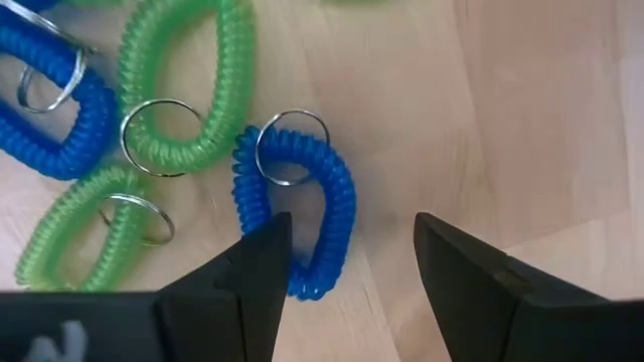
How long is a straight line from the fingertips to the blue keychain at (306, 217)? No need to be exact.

2 cm

